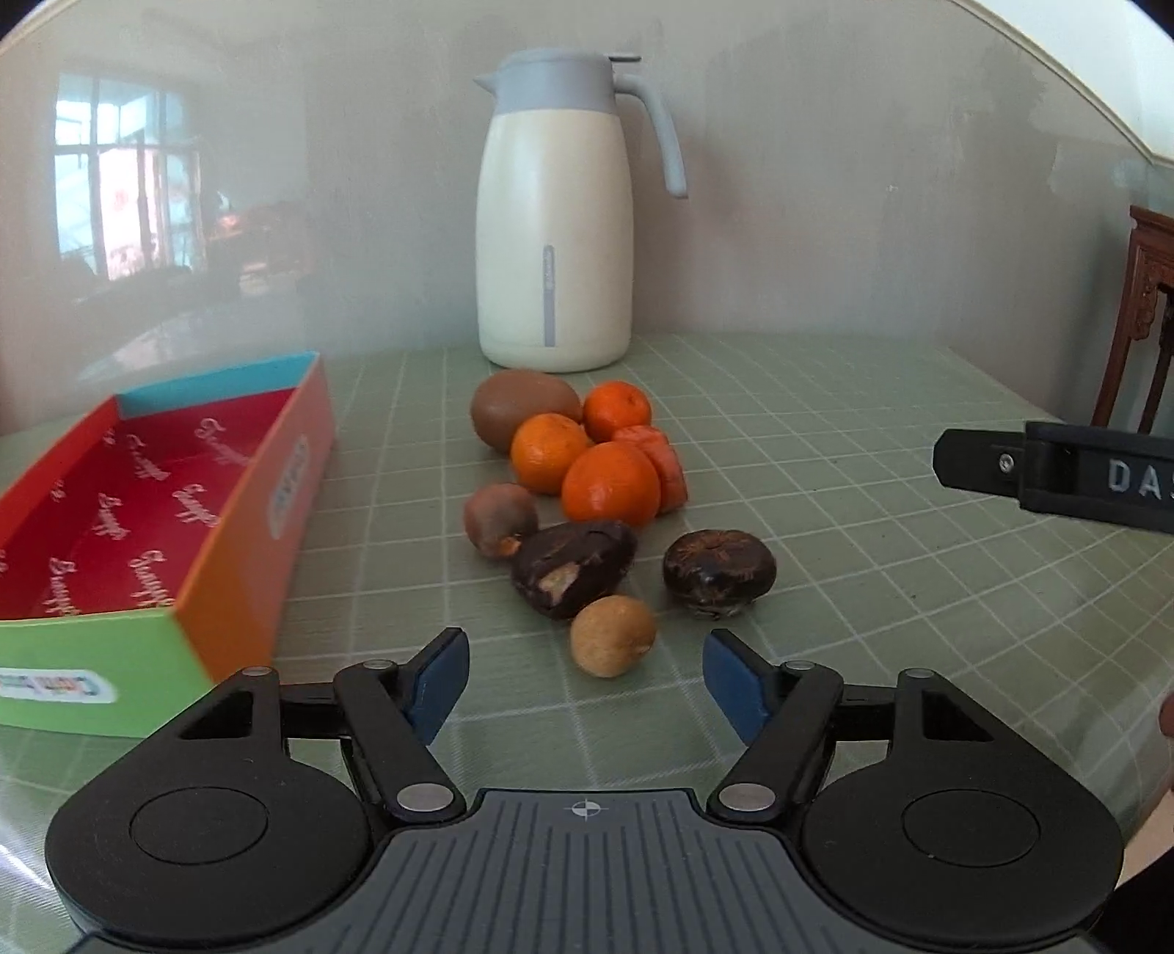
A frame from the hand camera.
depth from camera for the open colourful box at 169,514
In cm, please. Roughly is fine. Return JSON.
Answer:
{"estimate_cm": 24}
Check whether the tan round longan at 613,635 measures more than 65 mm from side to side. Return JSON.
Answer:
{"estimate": false}
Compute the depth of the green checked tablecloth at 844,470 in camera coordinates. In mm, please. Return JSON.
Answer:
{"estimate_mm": 295}
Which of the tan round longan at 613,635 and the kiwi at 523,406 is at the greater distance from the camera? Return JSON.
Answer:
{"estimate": "kiwi"}
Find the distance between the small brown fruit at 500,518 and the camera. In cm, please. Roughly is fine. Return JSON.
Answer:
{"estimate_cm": 21}
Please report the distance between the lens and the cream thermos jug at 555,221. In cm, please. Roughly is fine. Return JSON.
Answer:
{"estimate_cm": 36}
